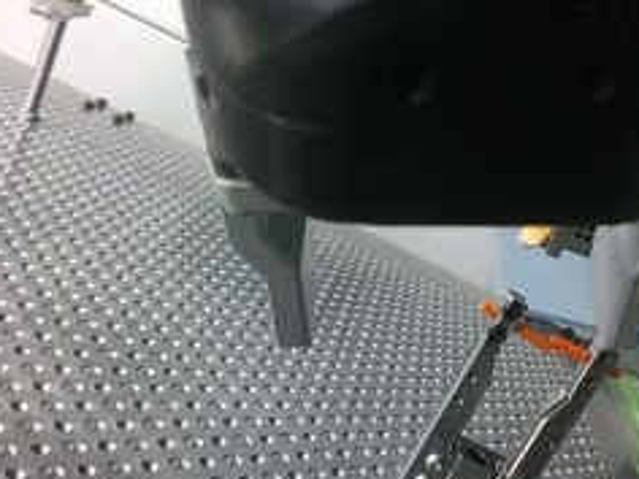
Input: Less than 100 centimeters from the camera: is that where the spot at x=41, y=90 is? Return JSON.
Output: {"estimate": true}
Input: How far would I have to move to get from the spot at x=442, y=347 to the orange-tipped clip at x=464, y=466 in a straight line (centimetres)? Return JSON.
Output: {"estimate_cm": 43.5}
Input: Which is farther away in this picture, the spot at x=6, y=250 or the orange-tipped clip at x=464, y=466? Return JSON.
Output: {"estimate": "spot at x=6, y=250"}
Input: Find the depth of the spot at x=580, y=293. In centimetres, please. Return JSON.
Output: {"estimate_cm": 92.0}
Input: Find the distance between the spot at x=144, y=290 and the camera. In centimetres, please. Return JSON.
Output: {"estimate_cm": 51.1}
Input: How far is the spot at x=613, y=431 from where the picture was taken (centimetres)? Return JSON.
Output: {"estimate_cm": 63.2}
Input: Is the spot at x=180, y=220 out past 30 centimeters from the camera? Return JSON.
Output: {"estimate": true}
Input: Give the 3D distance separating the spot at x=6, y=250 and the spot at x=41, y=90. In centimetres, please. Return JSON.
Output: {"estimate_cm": 27.6}
